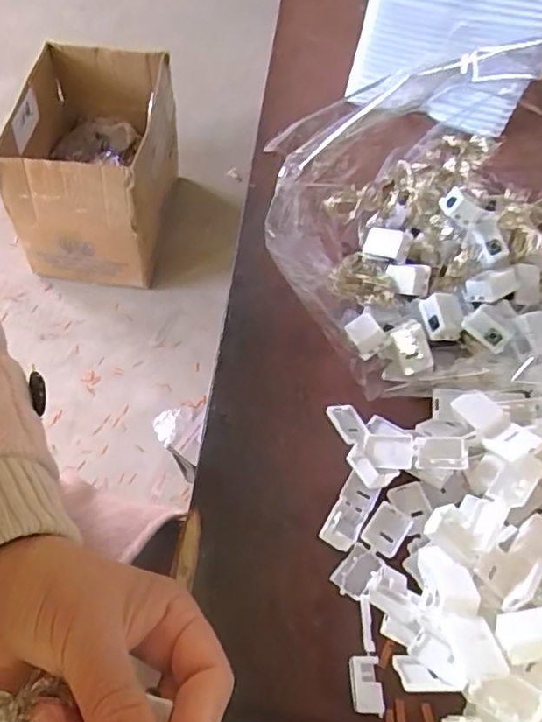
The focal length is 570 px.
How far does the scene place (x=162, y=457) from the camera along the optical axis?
107.5cm

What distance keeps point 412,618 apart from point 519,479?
8.7 centimetres

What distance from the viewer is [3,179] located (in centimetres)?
106.4

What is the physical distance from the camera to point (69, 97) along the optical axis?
1.328 metres

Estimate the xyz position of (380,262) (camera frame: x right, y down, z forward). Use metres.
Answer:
(0.067, -0.061, 0.389)

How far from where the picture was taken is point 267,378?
374mm

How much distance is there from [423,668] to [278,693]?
0.073 meters

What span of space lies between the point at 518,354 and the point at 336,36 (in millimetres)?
346

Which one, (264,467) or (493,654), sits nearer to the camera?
(493,654)

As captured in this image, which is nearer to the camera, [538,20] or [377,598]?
[377,598]

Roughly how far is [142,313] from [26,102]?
482 mm

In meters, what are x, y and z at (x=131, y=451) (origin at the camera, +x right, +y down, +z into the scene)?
(-0.278, 0.182, 1.076)

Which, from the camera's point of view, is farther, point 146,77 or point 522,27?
point 146,77

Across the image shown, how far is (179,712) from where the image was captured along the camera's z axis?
185mm

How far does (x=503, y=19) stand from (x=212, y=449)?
363 mm

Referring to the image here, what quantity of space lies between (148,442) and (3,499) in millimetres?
873

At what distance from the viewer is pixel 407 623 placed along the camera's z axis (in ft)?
0.911

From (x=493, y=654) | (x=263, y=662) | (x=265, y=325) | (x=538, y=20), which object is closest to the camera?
(x=493, y=654)

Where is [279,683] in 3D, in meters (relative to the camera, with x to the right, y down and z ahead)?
(0.003, 0.167, 0.280)

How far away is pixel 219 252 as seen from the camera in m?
1.340

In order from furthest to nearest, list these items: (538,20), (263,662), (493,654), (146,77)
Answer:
1. (146,77)
2. (538,20)
3. (263,662)
4. (493,654)

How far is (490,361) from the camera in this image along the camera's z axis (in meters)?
0.358

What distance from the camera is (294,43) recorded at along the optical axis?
56.1cm
